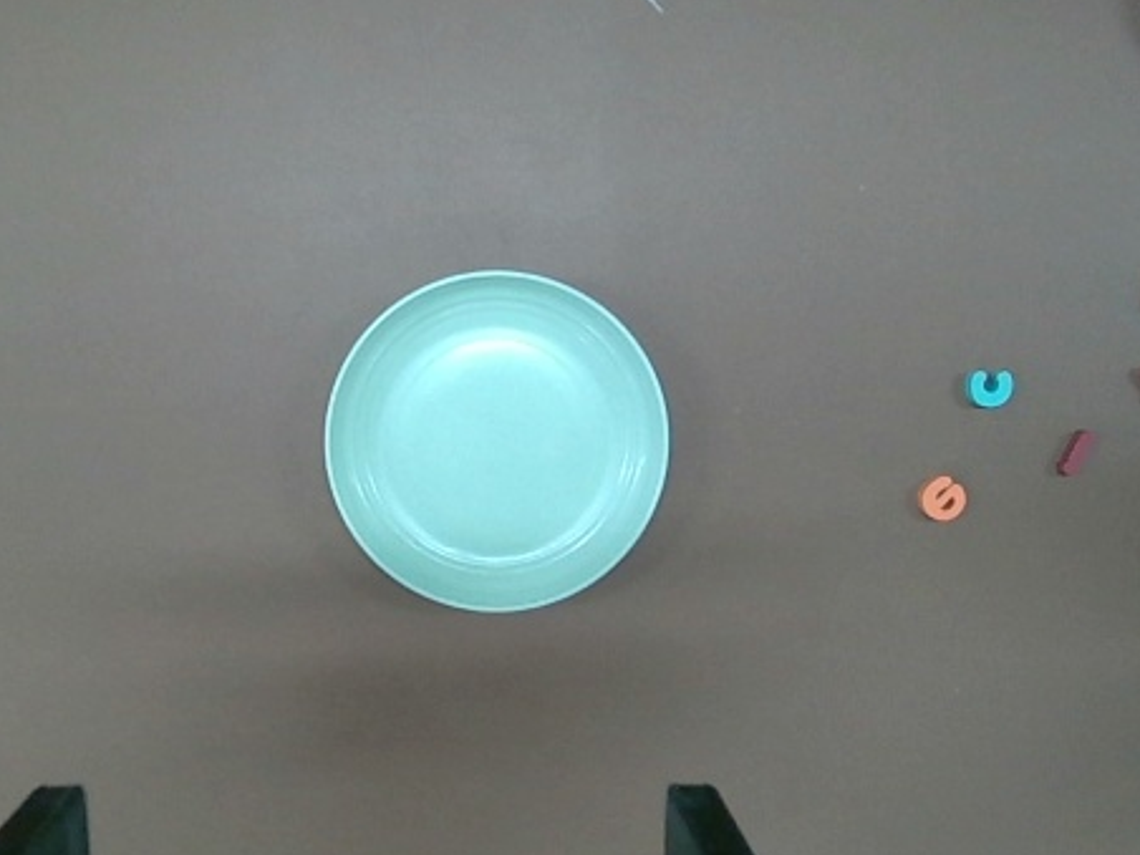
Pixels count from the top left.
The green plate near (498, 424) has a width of 195 millimetres.
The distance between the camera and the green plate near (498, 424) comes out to 576 millimetres.
